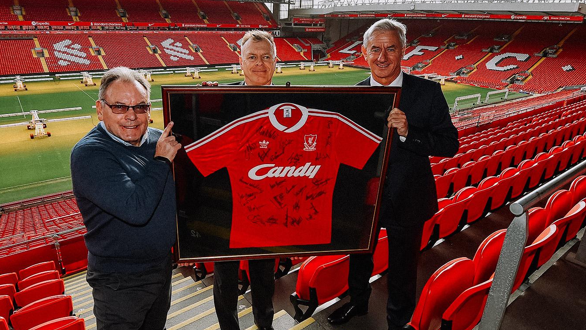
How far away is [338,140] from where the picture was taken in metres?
2.04

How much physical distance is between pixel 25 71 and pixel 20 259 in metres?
29.8

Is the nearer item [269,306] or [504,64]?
[269,306]

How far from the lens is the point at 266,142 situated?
1.93 meters

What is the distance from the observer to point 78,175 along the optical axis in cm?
164

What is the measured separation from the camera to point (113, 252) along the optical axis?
5.83 feet

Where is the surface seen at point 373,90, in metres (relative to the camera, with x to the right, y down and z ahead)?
(0.42, -0.41, 1.96)

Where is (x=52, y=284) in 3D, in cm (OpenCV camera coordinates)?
(-249, 124, 332)

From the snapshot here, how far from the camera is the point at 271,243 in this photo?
84.0 inches

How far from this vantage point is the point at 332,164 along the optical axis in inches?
81.9

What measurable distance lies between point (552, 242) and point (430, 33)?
46.9 meters

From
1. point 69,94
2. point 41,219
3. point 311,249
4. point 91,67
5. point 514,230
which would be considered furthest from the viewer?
point 91,67

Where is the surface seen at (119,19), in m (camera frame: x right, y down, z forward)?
(-19.79, -16.51, 36.32)

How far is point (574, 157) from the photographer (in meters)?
6.70

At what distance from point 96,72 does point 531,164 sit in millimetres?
32780

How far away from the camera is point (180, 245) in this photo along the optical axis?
195 cm

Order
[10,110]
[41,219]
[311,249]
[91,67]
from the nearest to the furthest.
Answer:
[311,249] < [41,219] < [10,110] < [91,67]

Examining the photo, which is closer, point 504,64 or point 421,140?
point 421,140

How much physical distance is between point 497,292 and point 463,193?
2.61 meters

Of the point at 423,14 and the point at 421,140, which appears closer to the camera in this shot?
the point at 421,140

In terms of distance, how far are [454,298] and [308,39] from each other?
2020 inches

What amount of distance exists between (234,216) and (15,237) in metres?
6.94

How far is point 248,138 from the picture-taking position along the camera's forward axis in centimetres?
190
